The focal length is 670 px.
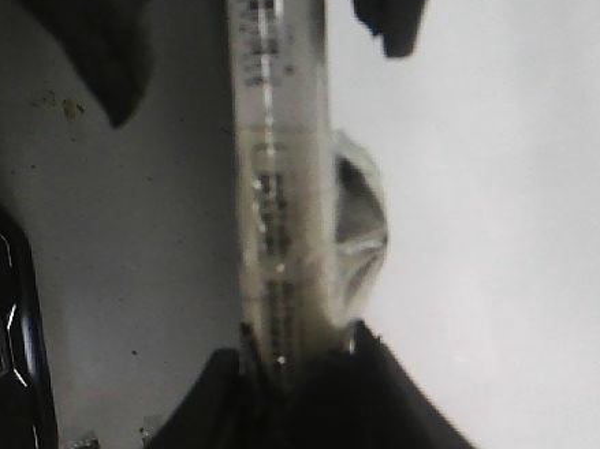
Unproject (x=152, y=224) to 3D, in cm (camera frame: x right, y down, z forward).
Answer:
(-22.6, 0.0, 102.7)

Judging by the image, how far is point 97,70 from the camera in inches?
3.59

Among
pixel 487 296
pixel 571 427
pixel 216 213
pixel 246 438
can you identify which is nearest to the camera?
pixel 246 438

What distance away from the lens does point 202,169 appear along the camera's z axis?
106.2 cm

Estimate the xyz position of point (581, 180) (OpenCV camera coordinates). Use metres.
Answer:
(0.121, -0.019, 0.293)

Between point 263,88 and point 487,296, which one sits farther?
point 487,296

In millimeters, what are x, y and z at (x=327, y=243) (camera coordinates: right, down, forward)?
(4, 3, 105)

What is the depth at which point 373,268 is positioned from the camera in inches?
4.56

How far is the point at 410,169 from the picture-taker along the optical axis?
1.138 feet

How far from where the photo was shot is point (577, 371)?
0.296 m

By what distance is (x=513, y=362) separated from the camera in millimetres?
315

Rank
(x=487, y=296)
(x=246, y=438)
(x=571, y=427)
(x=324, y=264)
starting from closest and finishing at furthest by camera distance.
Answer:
(x=246, y=438), (x=324, y=264), (x=571, y=427), (x=487, y=296)

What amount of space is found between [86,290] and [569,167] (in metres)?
0.821

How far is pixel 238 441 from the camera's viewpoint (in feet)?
0.272

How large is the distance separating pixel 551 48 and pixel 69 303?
832mm

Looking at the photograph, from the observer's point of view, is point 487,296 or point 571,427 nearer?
point 571,427

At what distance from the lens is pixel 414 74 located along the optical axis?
1.125 ft

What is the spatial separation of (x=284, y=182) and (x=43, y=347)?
3.060ft

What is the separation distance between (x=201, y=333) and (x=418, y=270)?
0.710 meters

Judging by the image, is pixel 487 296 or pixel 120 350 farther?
pixel 120 350

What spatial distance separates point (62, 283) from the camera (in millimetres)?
979

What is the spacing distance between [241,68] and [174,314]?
3.089ft

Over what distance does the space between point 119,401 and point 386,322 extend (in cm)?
70.5
